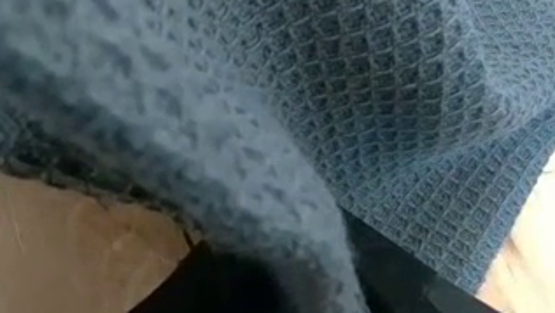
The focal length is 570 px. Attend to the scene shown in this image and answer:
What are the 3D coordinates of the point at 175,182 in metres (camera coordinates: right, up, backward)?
(-0.012, -0.003, -0.064)

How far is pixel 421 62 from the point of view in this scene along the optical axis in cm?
9.5

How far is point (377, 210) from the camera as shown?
0.376 ft

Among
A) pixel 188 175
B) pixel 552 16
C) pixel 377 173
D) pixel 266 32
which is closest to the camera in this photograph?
pixel 188 175

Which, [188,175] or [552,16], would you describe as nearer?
[188,175]

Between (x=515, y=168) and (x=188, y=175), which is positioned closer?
(x=188, y=175)

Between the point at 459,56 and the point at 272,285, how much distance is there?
50 millimetres

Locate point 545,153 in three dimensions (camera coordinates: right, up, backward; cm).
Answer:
(6.0, 0.1, -13.2)

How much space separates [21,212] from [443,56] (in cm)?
8.0

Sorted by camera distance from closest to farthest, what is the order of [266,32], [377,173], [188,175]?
[188,175]
[266,32]
[377,173]

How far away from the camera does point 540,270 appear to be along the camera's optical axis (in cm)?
13.9

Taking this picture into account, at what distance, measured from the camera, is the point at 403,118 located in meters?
0.102

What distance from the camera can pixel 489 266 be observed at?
12.1 centimetres

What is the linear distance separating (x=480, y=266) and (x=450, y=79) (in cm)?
4.3

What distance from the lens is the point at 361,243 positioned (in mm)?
87

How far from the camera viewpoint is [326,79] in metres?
0.095

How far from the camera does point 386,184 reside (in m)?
0.113

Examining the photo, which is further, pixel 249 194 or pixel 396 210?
pixel 396 210

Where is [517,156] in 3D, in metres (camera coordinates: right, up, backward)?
(0.051, 0.000, -0.125)

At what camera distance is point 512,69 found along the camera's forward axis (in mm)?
131
